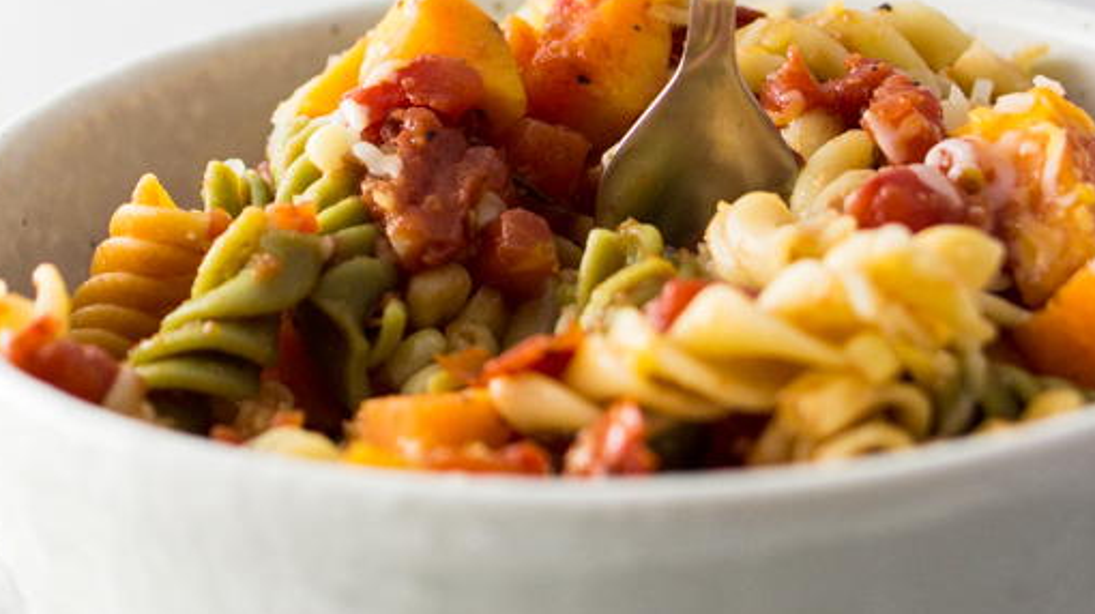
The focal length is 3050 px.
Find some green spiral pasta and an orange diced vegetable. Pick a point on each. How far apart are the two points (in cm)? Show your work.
Green spiral pasta: at (232, 310), depth ≈ 35.3 cm
Orange diced vegetable: at (447, 37), depth ≈ 38.3 cm
Offset across the image ≈ 4.1 cm
Depth offset = 38.3 − 35.3 = 3.0 cm
Straight-line distance = √(offset across the image² + depth offset²) = √(4.1² + 3.0²) = 5.1 cm
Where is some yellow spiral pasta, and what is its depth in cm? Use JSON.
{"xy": [138, 271], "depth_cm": 37.8}
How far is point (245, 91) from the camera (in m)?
0.441
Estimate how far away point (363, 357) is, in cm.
35.9
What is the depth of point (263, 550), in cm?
30.6
